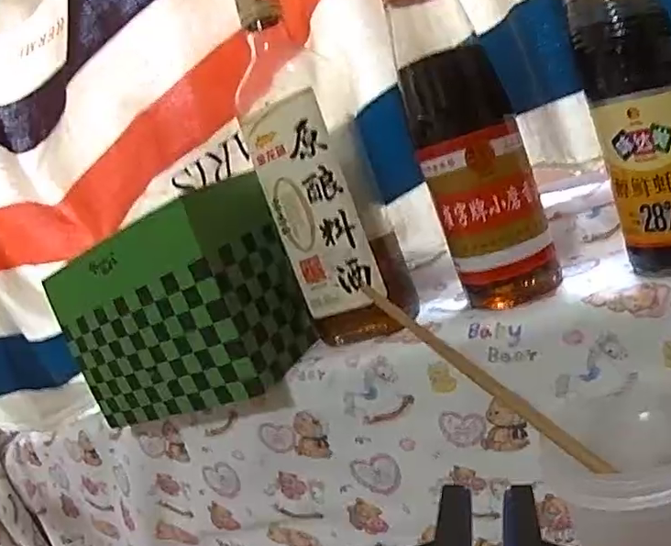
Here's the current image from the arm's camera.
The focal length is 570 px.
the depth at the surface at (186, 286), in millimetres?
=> around 339 millimetres
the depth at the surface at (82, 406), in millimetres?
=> around 515 millimetres
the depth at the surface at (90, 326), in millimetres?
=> around 391 millimetres
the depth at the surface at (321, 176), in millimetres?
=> around 340 millimetres
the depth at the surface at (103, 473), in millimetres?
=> around 490 millimetres
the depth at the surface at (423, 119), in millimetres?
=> around 311 millimetres
